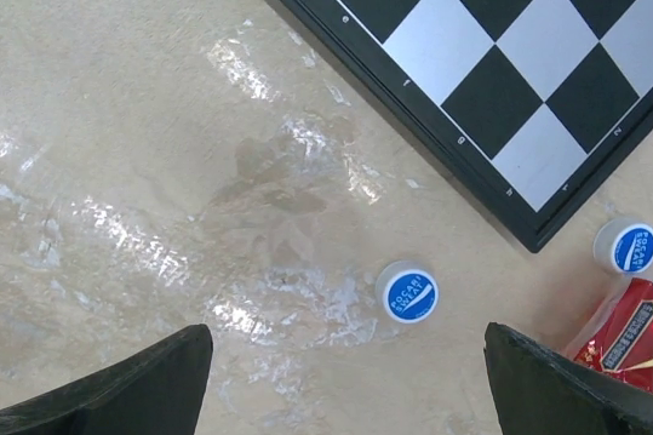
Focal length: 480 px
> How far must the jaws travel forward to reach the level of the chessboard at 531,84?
The chessboard at 531,84: 12.0 cm.
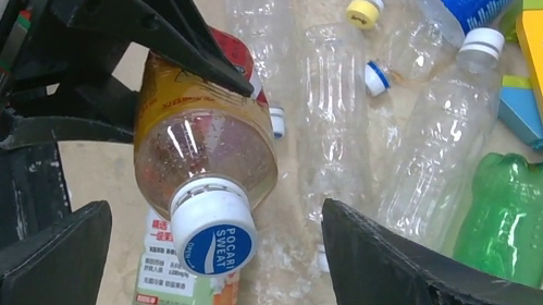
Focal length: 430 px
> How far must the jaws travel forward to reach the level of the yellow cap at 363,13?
The yellow cap at 363,13: 27.2 cm.
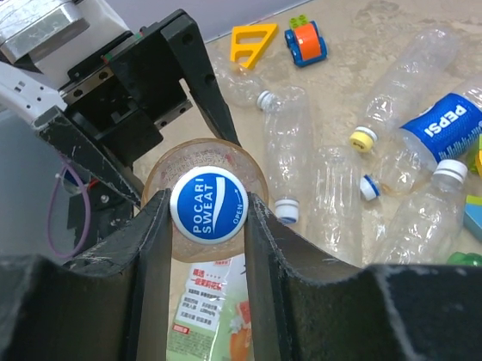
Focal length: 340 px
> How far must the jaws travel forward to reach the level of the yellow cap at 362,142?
The yellow cap at 362,142: 21.6 cm.
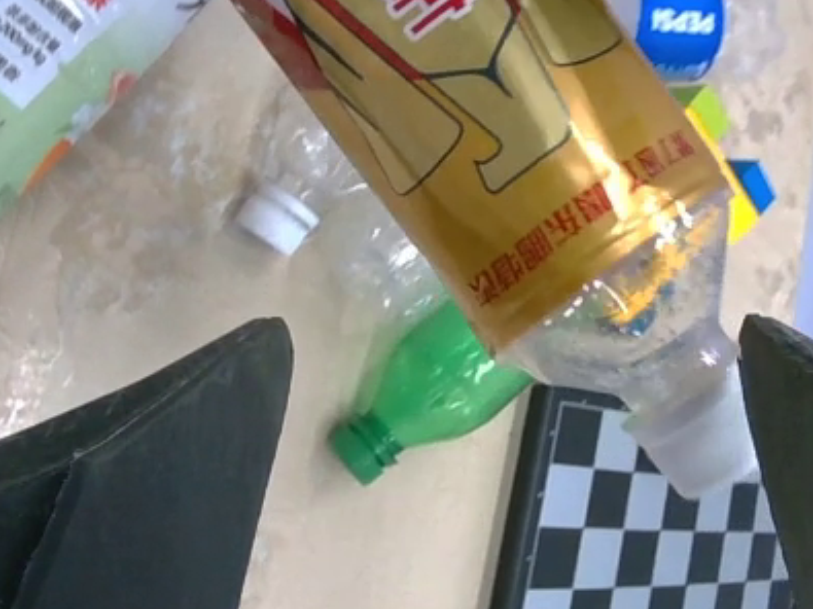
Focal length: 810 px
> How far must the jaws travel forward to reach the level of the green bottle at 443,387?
The green bottle at 443,387: 11.2 cm.
